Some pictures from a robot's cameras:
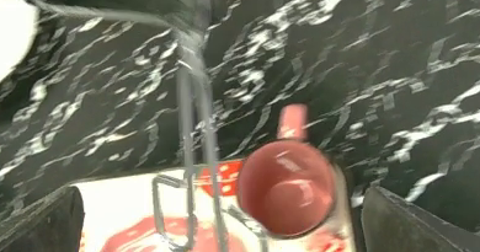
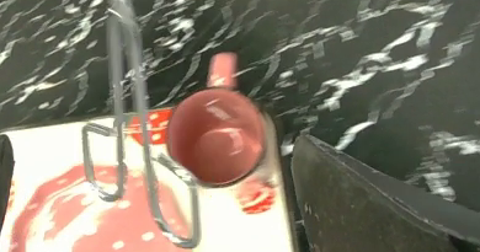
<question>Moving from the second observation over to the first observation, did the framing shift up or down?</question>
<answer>up</answer>
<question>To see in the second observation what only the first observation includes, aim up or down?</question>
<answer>up</answer>
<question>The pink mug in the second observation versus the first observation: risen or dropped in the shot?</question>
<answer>risen</answer>
